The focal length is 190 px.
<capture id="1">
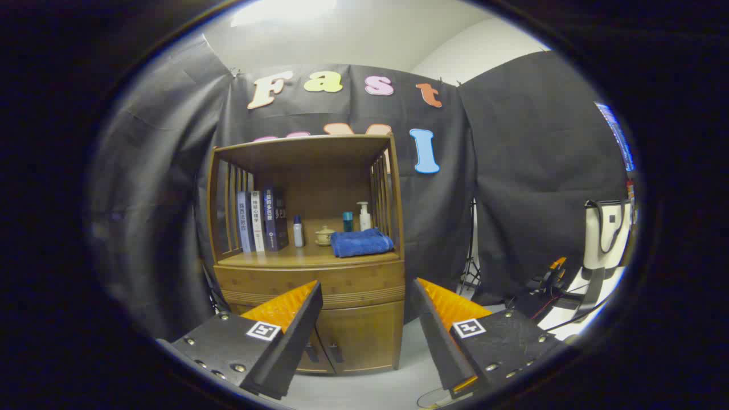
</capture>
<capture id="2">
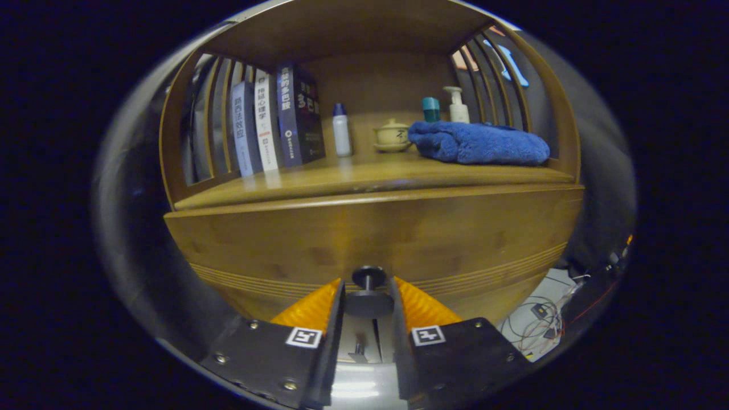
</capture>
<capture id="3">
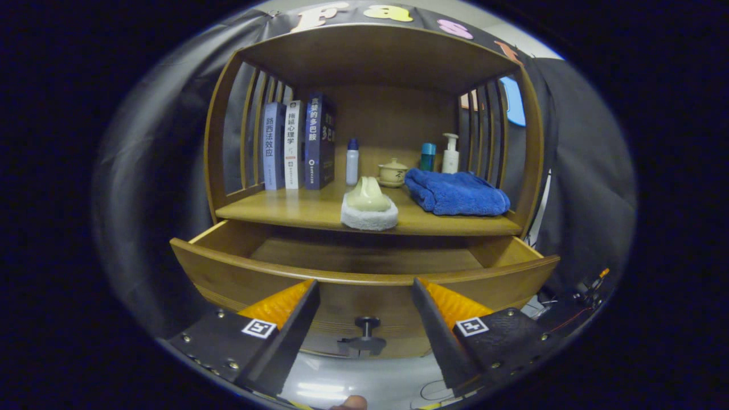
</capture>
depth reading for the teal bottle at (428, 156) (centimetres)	44
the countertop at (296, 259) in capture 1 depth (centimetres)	49
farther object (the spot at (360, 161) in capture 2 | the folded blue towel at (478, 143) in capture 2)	spot at (360, 161) in capture 2
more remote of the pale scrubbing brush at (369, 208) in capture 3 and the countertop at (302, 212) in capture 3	countertop
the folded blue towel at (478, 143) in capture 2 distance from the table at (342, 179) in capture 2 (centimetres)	14
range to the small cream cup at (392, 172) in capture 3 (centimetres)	44
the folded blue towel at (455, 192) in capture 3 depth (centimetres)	27
